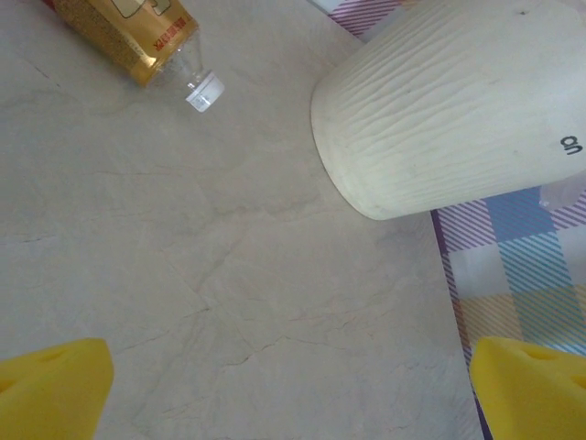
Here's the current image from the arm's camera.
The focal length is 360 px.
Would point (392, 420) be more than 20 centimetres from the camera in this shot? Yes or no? Yes
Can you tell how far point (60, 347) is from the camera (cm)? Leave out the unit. 8.4
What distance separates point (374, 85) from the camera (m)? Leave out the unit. 0.378
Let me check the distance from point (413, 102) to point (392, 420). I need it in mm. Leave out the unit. 347
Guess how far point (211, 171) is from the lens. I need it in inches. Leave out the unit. 12.5
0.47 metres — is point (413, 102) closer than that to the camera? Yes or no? Yes
